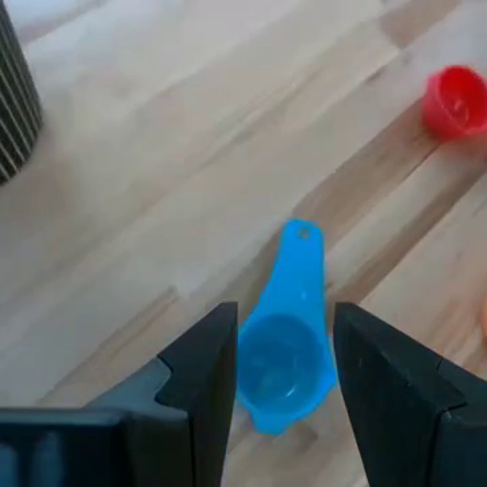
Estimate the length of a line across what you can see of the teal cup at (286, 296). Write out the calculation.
True size ≈ 13.6 cm
Edge pixels: (286, 221), (286, 428)
Size in pixels = 428 − 221 = 207 px
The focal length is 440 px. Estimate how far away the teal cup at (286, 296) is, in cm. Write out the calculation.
Distance from the camera = focal length × true size / size in pixels = 440 × 13.6 / 207 = 28.9 cm
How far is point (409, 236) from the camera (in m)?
0.353
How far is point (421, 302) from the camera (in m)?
0.340
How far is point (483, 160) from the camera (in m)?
0.388
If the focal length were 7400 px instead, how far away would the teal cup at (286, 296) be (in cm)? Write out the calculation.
Distance from the camera = focal length × true size / size in pixels = 7400 × 13.6 / 207 = 486.2 cm
